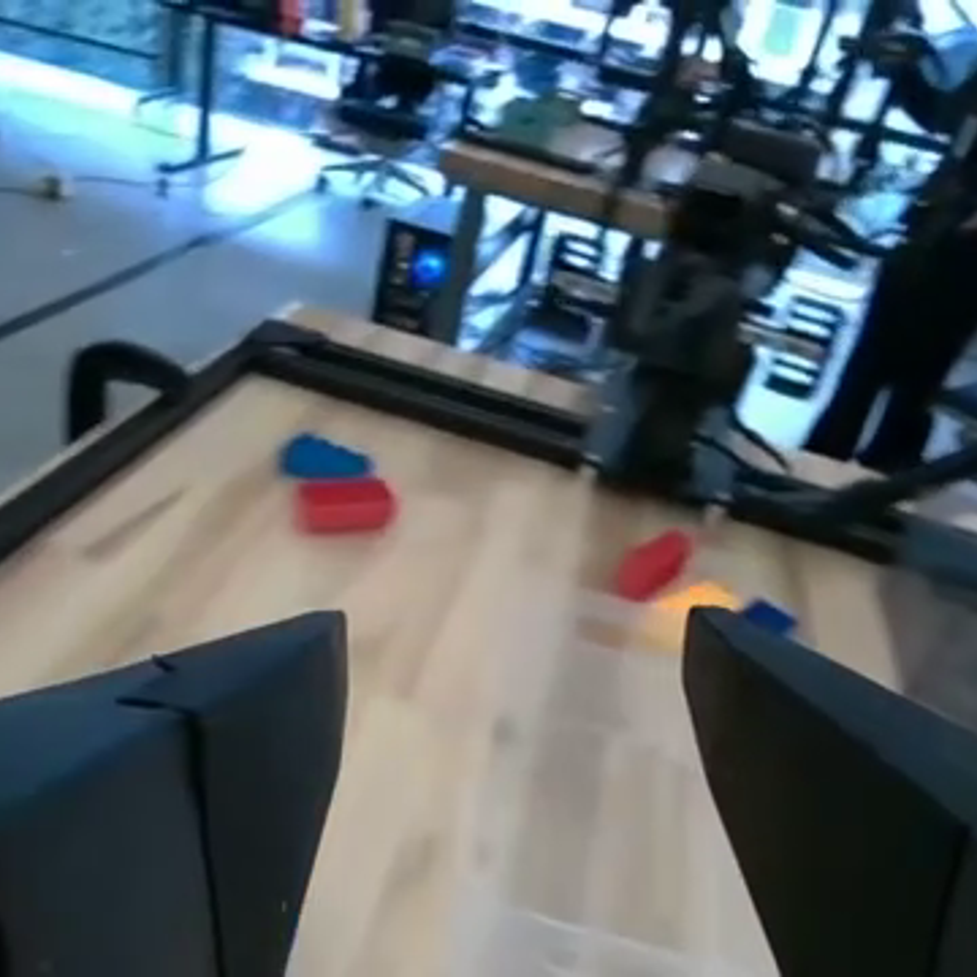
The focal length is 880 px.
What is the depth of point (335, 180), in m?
4.59
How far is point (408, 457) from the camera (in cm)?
71.5
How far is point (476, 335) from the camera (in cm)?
267.6
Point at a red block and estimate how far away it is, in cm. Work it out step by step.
Location: (340, 506)
Opposite edges: (296, 509), (394, 502)
Size in the image = √((394 - 296)² + (509 - 502)²) = 98 px
True size ≈ 6.7 cm
Distance = focal length × true size / size in the image = 880 × 6.7 / 98 = 60.2 cm
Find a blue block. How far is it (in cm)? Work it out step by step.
Location: (316, 460)
Opposite edges: (280, 457), (367, 457)
Size in the image = 367 - 280 = 87 px
True size ≈ 6.4 cm
Distance = focal length × true size / size in the image = 880 × 6.4 / 87 = 64.7 cm
